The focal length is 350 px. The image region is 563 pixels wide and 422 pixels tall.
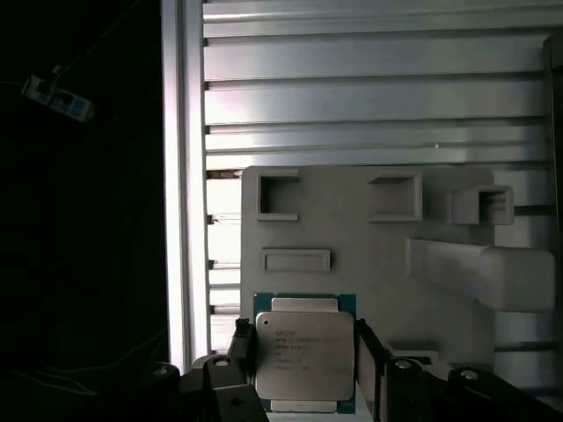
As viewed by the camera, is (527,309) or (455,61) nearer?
(527,309)

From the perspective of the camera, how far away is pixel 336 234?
0.298 meters

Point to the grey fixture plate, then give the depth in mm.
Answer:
(352,236), 298 mm

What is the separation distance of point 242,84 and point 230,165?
7.3cm

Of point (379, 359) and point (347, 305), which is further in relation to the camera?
point (347, 305)

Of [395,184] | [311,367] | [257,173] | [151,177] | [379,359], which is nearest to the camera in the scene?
[379,359]

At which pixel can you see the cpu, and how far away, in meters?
(303, 364), 0.148 meters

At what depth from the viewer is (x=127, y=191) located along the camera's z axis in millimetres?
1139

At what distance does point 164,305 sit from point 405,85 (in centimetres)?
103.9

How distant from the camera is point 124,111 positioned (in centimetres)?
114.4

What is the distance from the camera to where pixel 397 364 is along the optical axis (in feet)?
0.355

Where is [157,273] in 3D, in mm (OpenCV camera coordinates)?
(-398, 184, 1135)

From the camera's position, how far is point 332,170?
30.0 centimetres

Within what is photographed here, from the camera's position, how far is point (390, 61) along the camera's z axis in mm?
306

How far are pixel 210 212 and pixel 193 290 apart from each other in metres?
0.071

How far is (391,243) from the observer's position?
0.975 ft

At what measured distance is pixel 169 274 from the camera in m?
0.306

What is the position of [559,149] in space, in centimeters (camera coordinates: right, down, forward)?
(23.0, -5.6, 28.3)

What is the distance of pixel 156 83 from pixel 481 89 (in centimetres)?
108.1
